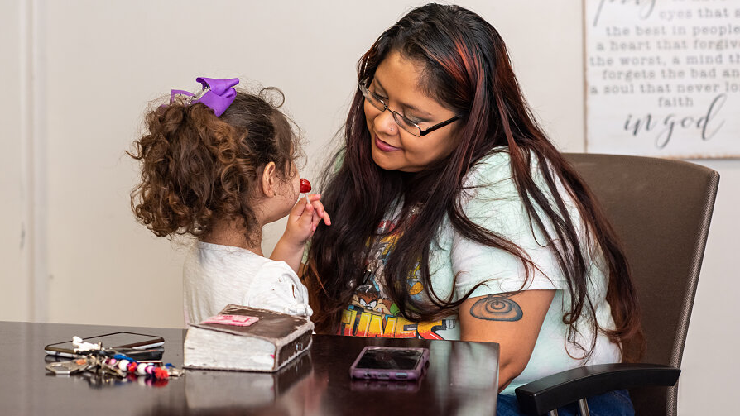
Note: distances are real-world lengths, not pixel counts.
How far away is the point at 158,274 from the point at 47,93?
2.41 feet

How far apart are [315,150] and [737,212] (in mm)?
1369

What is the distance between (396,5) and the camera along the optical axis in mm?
2593

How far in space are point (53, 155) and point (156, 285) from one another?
22.9 inches

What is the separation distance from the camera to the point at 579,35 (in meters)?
2.55

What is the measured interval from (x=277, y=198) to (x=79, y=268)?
1593mm

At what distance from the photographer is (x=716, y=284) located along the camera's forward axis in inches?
102

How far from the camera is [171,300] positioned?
9.12 feet

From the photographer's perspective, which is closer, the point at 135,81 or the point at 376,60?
the point at 376,60

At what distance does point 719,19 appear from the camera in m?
2.52

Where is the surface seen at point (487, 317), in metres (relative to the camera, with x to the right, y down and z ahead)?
(0.19, 0.18, 1.33)

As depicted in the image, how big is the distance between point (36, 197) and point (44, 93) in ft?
1.18

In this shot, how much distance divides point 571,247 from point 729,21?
150 centimetres

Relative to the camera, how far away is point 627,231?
1.73m

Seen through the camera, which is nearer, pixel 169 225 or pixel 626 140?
pixel 169 225

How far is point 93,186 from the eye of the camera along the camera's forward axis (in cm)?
279

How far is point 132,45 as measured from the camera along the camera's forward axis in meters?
2.72

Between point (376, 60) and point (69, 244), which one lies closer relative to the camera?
point (376, 60)

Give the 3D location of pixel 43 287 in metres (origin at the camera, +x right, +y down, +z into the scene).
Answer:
(-1.15, 0.28, 2.83)

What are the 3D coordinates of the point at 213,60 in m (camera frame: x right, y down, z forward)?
(-0.52, -0.49, 2.68)

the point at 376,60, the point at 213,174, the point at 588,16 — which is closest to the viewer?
the point at 213,174

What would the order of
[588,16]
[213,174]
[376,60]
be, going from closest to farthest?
[213,174], [376,60], [588,16]

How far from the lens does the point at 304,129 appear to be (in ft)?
8.68
